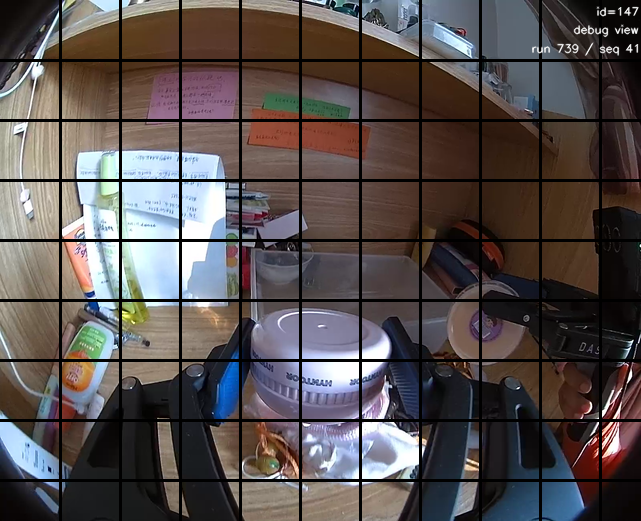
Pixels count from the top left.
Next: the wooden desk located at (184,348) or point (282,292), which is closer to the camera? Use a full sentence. Looking at the wooden desk located at (184,348) and point (282,292), what sits nearer the lens is the wooden desk located at (184,348).
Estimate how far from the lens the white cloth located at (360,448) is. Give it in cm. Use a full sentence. The scene depth at the white cloth located at (360,448) is 13.4 centimeters.
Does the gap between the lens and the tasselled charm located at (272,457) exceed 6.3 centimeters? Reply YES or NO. YES
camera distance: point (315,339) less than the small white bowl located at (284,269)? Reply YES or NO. YES
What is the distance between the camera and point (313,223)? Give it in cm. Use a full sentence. The z-distance from the camera to point (313,223) is 45.9 centimeters.
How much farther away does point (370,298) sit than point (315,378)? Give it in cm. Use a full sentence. In this image, point (370,298) is behind point (315,378) by roughly 33.3 centimeters.
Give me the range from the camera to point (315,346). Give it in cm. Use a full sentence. Point (315,346) is at a depth of 8.3 centimeters.
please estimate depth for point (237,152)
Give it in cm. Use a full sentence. Point (237,152) lies at roughly 35.6 centimeters from the camera.
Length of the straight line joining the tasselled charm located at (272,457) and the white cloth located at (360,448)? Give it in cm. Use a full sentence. In the real scene, the tasselled charm located at (272,457) and the white cloth located at (360,448) are separated by 7.6 centimeters, point to point.
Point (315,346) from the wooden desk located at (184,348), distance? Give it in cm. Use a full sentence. Point (315,346) and the wooden desk located at (184,348) are 24.6 centimeters apart.
